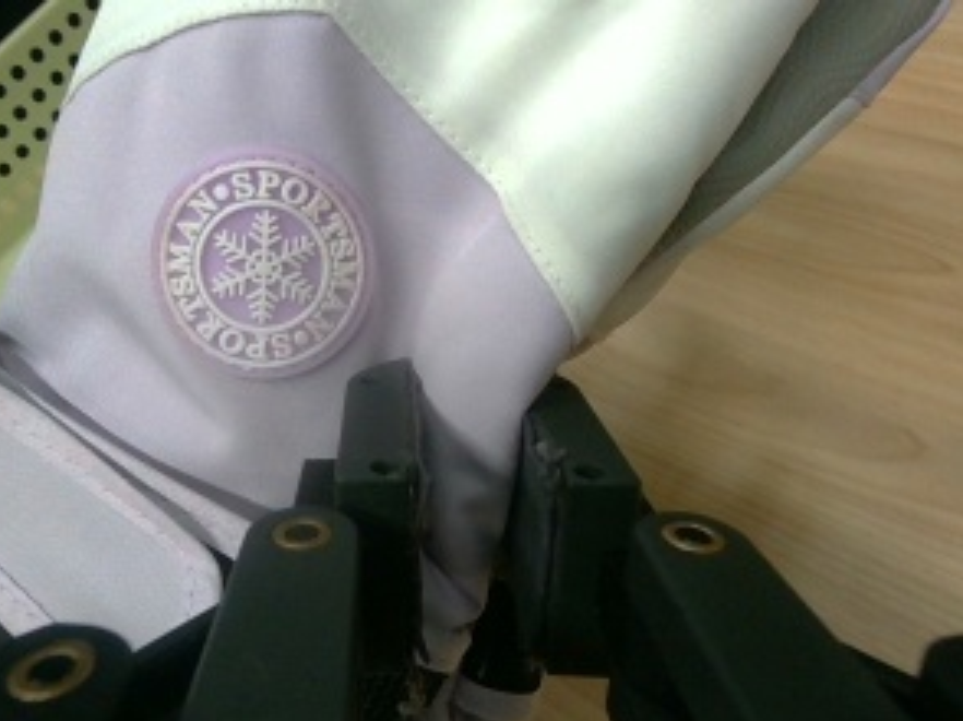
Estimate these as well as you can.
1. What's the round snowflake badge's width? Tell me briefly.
Around 2.7 centimetres across.
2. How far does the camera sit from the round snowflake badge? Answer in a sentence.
It's about 9.1 centimetres away.
